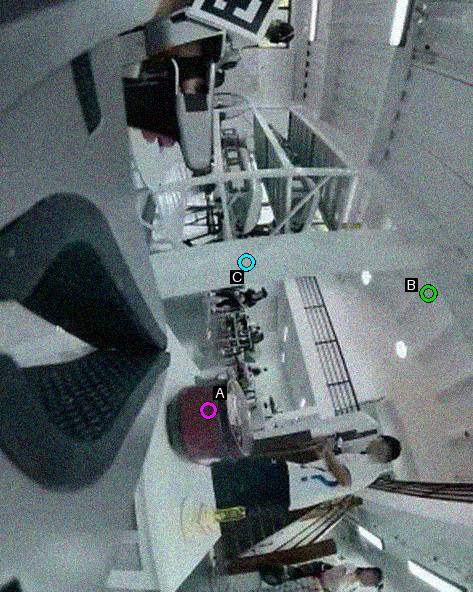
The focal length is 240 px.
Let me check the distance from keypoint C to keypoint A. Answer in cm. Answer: It's about 125 centimetres.
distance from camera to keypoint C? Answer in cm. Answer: 176 centimetres or so.
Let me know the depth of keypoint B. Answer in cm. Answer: Maybe 575 centimetres.
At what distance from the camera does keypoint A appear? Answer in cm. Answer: It's roughly 64 centimetres from the lens.
